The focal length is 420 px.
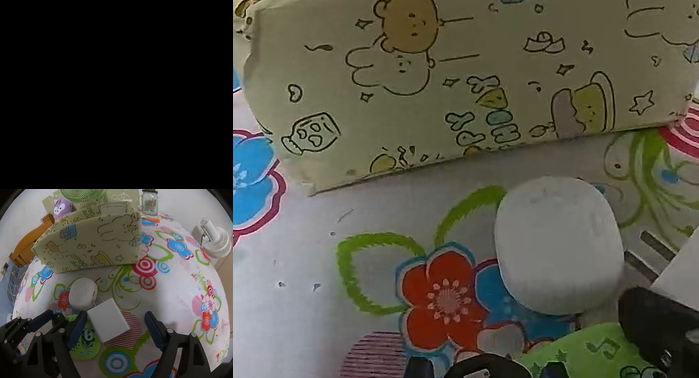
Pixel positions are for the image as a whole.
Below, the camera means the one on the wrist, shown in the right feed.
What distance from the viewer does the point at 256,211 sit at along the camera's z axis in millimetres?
184

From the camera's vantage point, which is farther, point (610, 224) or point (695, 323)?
point (610, 224)

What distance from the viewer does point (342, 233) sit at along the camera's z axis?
0.172m

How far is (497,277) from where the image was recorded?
154mm

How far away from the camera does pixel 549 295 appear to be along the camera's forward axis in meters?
0.132

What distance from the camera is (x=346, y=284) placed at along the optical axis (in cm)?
15.6

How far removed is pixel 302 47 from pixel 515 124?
0.309ft

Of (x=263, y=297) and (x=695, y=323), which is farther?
(x=263, y=297)

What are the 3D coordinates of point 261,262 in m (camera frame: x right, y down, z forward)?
(-0.091, 0.029, 0.166)

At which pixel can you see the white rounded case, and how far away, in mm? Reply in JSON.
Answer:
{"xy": [557, 243], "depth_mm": 140}

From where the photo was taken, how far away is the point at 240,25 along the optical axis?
11.1cm

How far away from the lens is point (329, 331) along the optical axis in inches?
5.65

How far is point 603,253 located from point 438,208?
2.86 inches

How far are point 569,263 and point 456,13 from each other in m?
0.093

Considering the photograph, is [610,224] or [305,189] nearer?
[610,224]

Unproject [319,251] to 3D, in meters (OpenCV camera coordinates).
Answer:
(-0.062, 0.025, 0.167)

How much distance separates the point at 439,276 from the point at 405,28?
0.301 ft

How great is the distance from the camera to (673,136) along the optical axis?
0.659 feet

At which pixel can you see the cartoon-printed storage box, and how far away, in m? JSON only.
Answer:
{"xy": [478, 64], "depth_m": 0.148}
